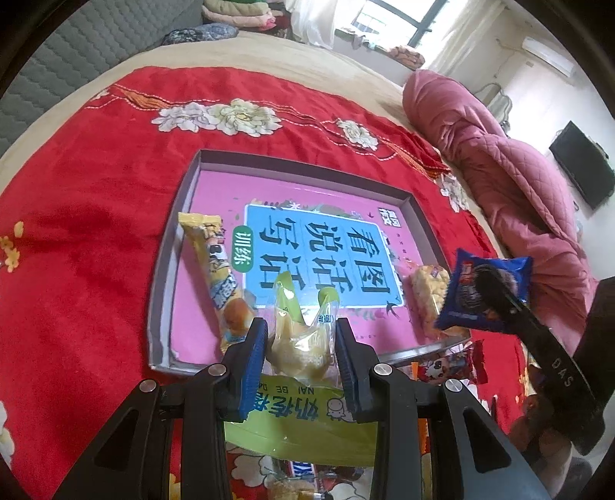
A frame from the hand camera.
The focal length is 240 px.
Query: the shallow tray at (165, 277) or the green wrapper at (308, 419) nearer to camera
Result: The green wrapper
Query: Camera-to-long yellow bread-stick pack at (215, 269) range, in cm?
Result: About 15.8 cm
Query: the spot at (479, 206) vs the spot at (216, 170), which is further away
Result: The spot at (479, 206)
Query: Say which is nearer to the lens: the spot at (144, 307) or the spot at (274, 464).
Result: The spot at (274, 464)
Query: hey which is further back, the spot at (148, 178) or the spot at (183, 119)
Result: The spot at (183, 119)
